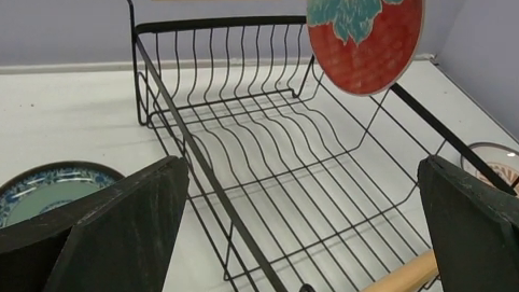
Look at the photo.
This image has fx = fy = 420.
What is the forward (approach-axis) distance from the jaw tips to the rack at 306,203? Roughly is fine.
19 centimeters.

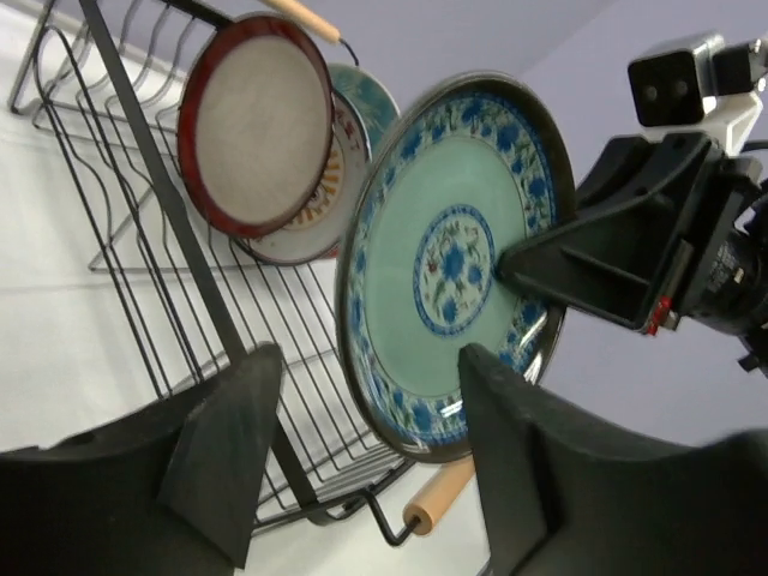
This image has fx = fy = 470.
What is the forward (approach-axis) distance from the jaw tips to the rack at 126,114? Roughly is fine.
19 centimeters.

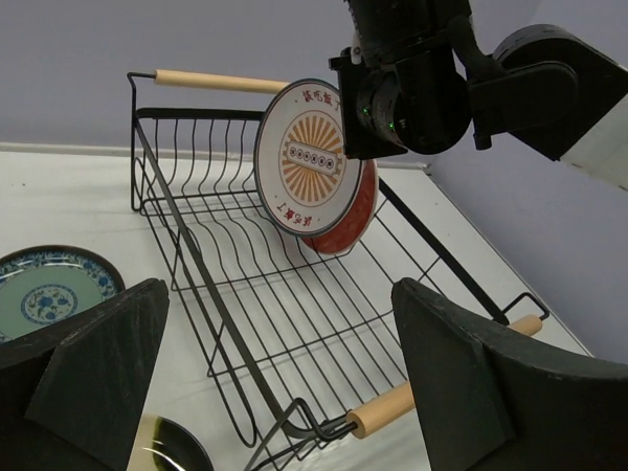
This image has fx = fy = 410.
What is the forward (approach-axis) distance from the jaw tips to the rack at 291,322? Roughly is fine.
17 centimeters.

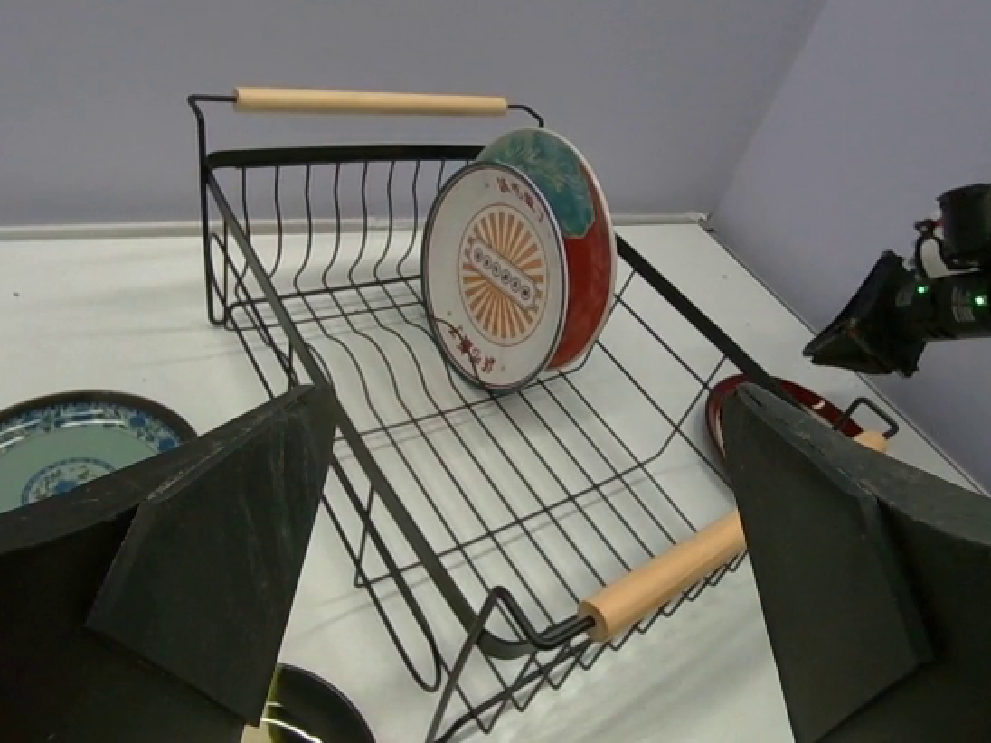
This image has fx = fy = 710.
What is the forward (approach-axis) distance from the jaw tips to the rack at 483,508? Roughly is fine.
15 centimeters.

